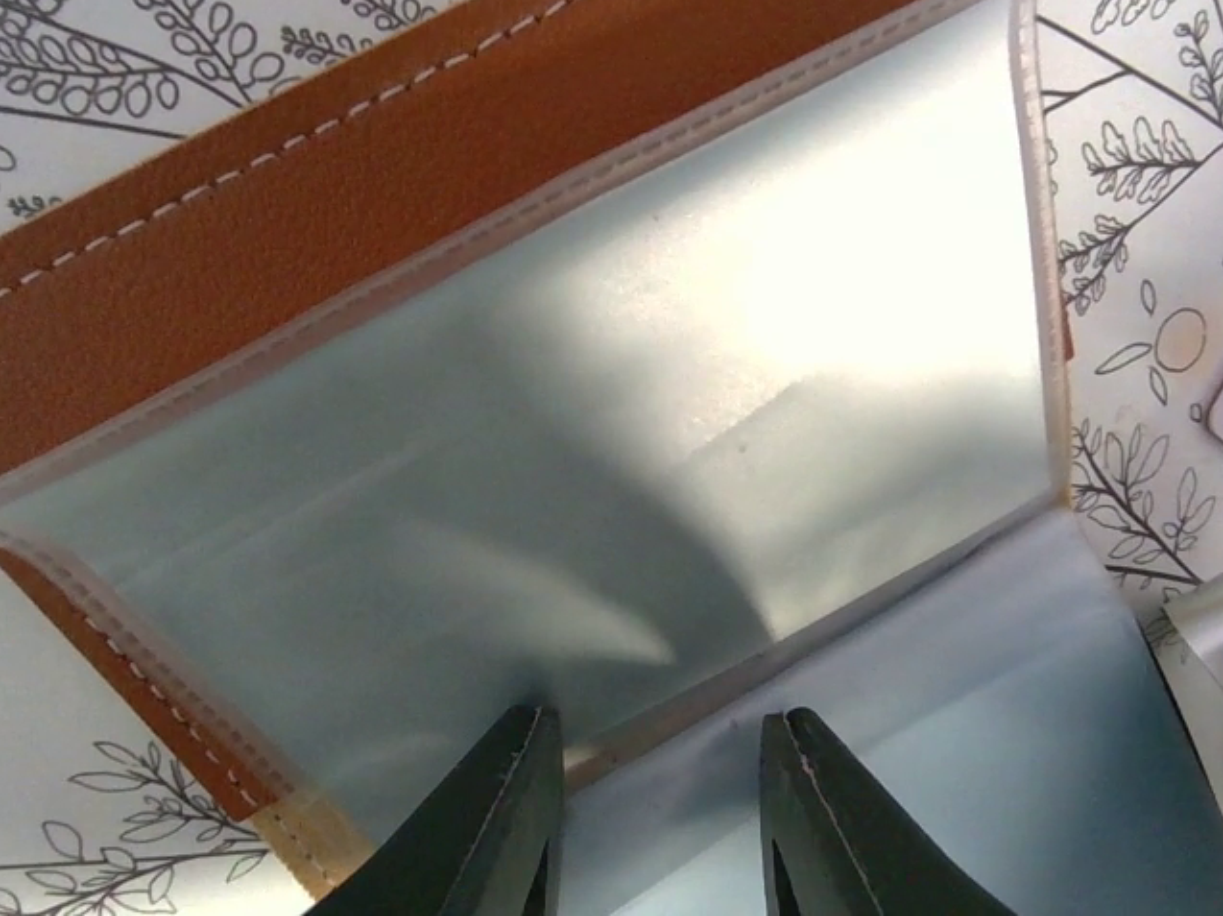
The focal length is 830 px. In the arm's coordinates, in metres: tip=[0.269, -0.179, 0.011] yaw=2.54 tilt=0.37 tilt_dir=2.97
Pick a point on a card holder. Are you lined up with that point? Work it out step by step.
Card holder: pixel (229, 273)
Going straight down, the gripper lands at: (656, 739)
Offset right in the image ~ -0.039 m
Offset up in the image ~ 0.055 m
Image right, in the arm's axes = (cos(yaw), sin(yaw)) = (cos(2.54), sin(2.54)) = (-0.824, 0.566)
Image up, in the arm's axes = (-sin(yaw), cos(yaw)) = (-0.566, -0.824)
Move = offset right * image right + offset up * image up = -0.039 * (-0.824, 0.566) + 0.055 * (-0.566, -0.824) = (0.001, -0.067) m
New position = tip + move = (0.269, -0.179) + (0.001, -0.067) = (0.270, -0.246) m
Length of the move = sqrt(0.001**2 + (-0.067)**2) = 0.067 m
Lined up (within 0.02 m)? 0.067 >= 0.02, so no
